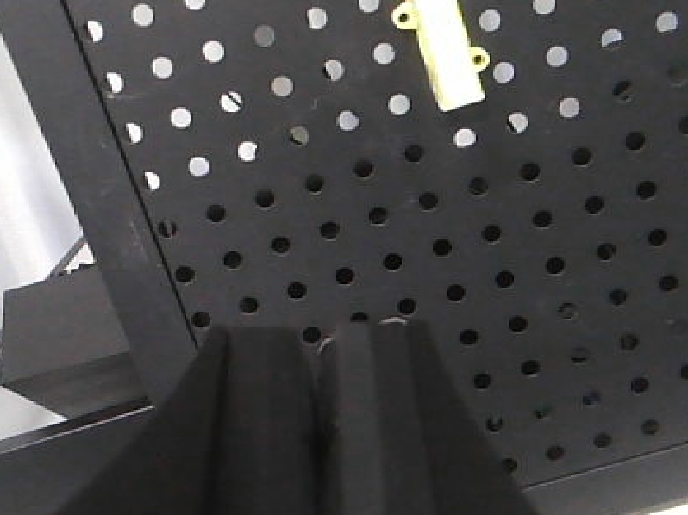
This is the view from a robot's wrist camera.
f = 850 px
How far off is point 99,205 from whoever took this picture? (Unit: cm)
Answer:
About 25.5 cm
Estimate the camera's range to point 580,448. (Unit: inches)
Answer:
About 11.4 in
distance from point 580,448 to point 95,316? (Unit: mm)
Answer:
About 181 mm
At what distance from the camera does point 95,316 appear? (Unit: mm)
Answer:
About 329 mm
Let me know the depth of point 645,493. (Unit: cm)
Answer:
About 29.6 cm
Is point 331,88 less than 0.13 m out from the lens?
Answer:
No
